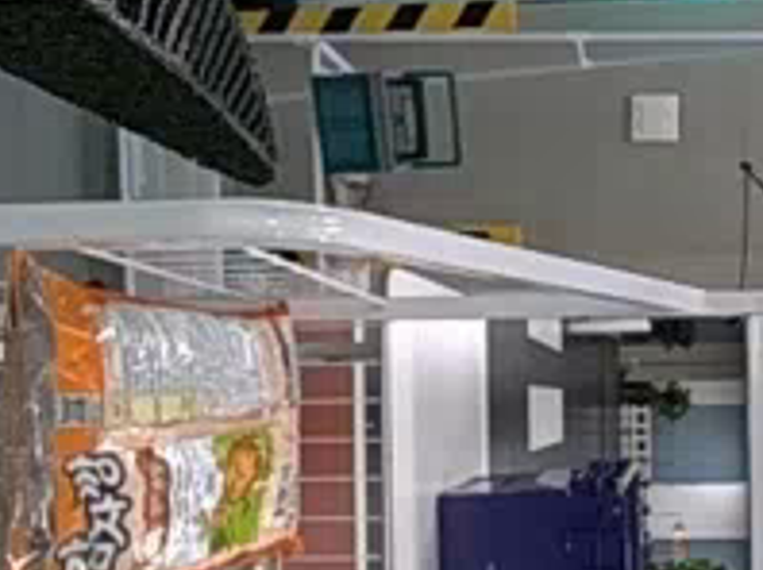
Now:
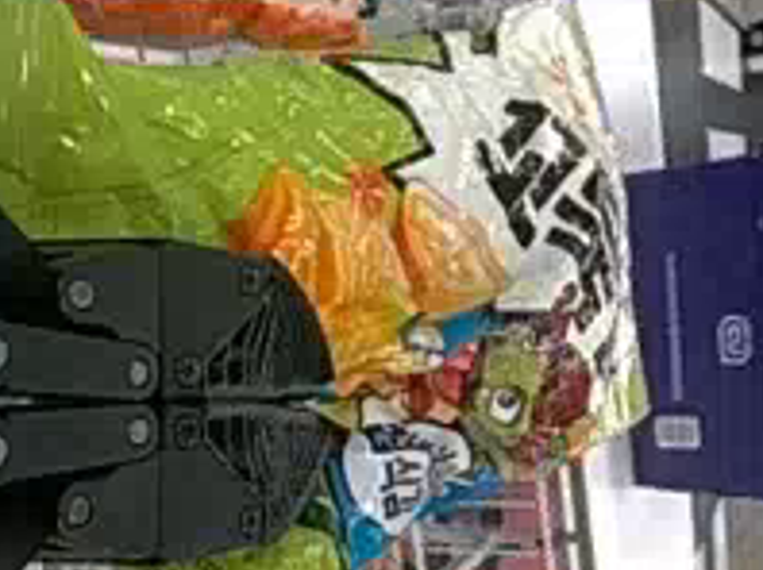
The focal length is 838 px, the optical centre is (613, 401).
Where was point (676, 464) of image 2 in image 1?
out of view
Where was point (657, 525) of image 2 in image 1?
out of view
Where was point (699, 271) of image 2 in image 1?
out of view
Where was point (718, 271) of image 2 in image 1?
out of view
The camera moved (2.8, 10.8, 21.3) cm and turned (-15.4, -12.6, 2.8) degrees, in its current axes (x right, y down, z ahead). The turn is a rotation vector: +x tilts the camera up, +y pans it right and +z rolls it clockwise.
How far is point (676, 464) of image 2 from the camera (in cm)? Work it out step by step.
Same point in image 1: out of view, so can't triangulate
Depth by eye ≈ 132.5 cm
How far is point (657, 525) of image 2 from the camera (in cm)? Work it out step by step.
Same point in image 1: out of view, so can't triangulate
Depth by eye ≈ 143.8 cm
